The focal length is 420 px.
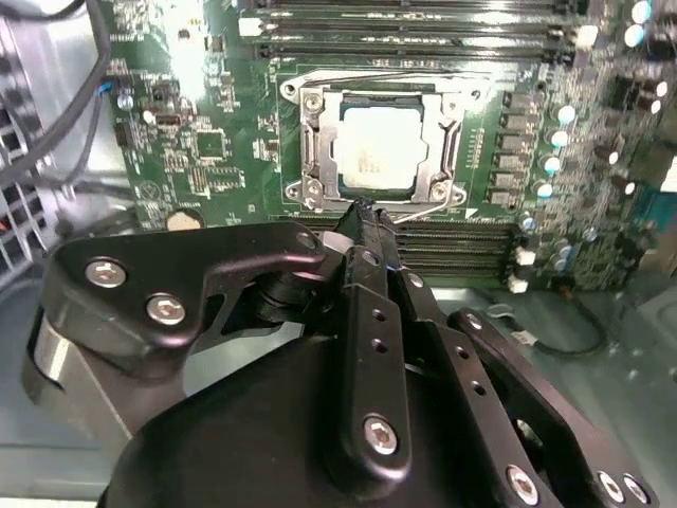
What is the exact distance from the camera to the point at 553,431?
0.09m

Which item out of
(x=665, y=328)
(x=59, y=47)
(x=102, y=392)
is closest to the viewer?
(x=102, y=392)

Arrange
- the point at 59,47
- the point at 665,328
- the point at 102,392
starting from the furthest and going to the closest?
the point at 59,47 → the point at 665,328 → the point at 102,392

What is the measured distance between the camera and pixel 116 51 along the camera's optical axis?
0.680 ft

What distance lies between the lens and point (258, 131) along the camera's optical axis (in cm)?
22.5

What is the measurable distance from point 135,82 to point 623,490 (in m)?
0.25

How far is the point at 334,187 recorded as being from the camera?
232mm

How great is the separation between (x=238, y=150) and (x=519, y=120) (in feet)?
0.49

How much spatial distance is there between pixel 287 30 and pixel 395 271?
5.33 inches

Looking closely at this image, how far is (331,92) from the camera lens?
20.7cm

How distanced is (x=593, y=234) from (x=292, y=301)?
21.2 cm

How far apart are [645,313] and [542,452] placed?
0.543ft

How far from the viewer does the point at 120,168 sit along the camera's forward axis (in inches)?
9.99

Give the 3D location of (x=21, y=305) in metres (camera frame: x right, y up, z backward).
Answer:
(-0.192, -0.032, -0.253)

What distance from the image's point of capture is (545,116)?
21.5 centimetres

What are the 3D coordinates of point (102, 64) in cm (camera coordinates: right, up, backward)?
(-10.9, 8.7, -19.3)

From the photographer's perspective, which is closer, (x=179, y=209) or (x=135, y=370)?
(x=135, y=370)

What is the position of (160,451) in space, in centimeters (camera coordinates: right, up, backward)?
(-2.2, -2.5, -5.3)

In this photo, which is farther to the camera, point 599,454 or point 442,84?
point 442,84

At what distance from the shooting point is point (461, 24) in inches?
7.61

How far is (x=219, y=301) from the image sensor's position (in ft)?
0.31

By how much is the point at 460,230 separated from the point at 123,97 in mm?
199
